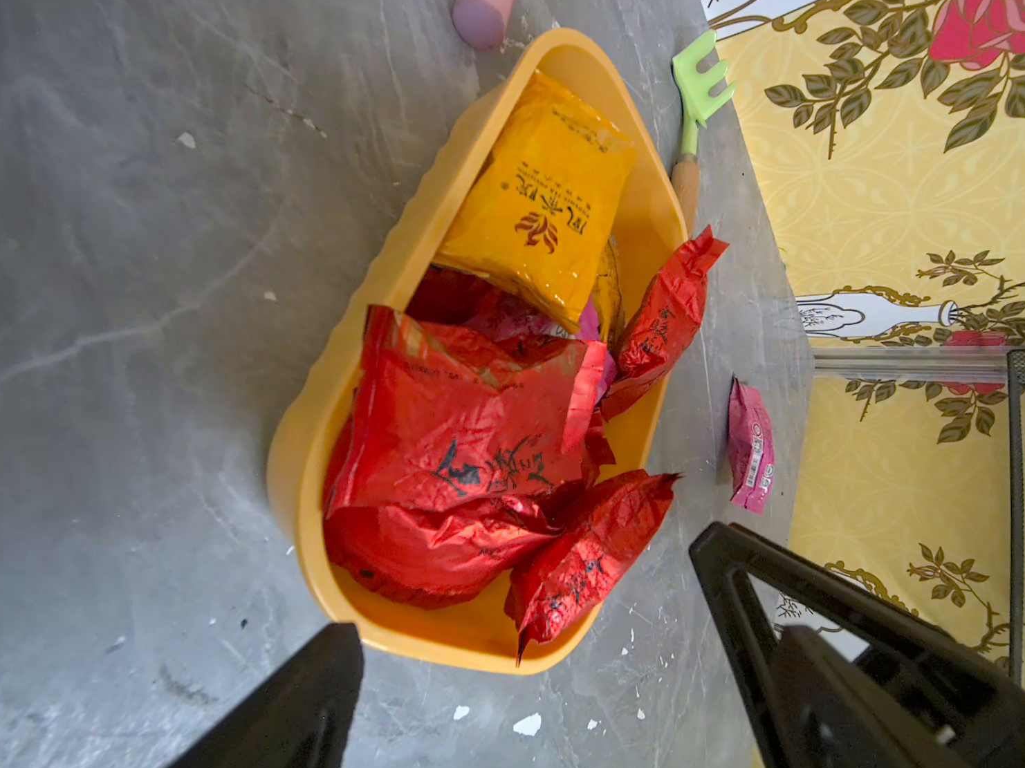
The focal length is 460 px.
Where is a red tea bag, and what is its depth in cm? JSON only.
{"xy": [669, 316], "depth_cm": 22.9}
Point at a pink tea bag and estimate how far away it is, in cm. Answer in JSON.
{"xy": [748, 416], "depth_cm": 50.8}
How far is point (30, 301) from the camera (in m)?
0.126
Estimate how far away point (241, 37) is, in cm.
16.1
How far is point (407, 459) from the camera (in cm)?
13.0
